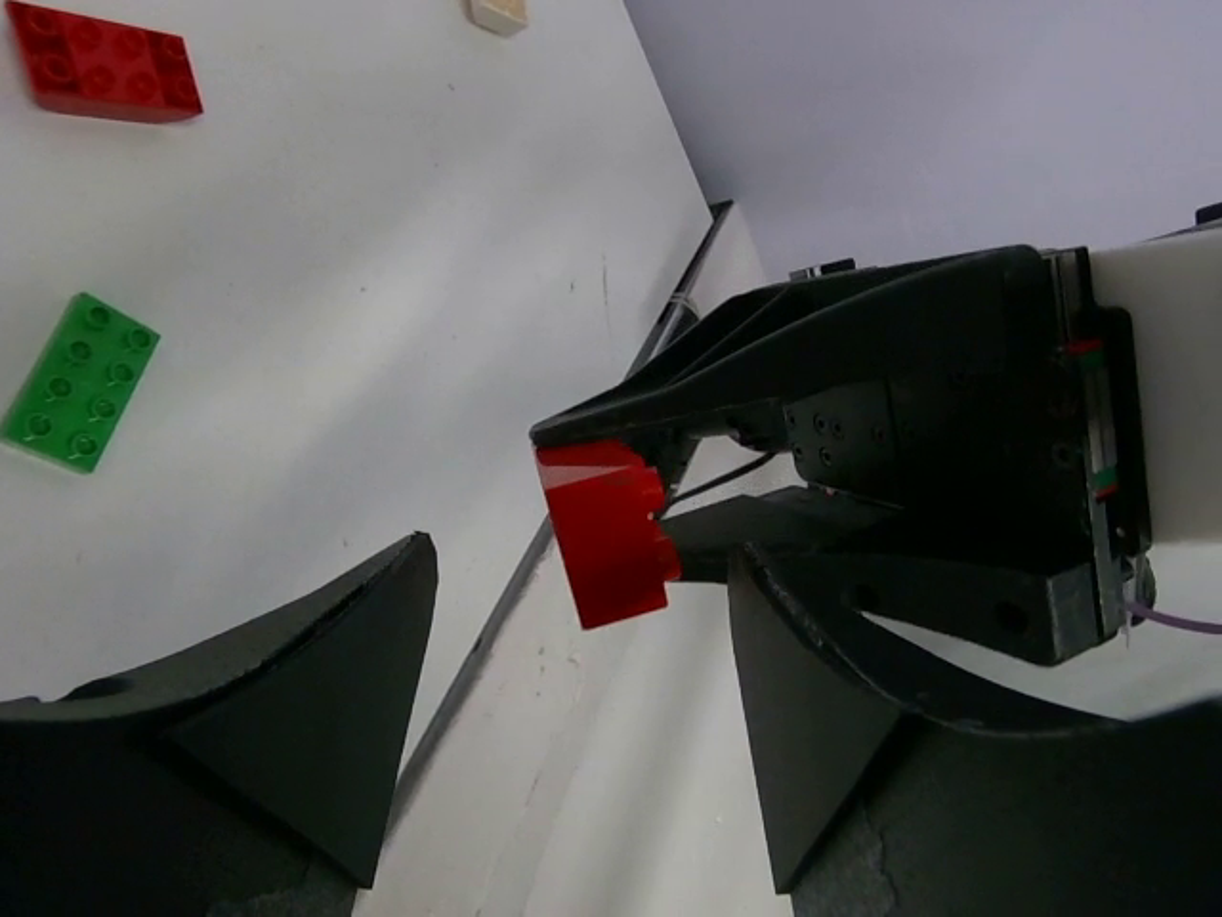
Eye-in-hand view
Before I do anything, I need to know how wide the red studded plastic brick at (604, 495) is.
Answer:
0.020 metres
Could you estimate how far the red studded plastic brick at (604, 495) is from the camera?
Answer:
0.154 metres
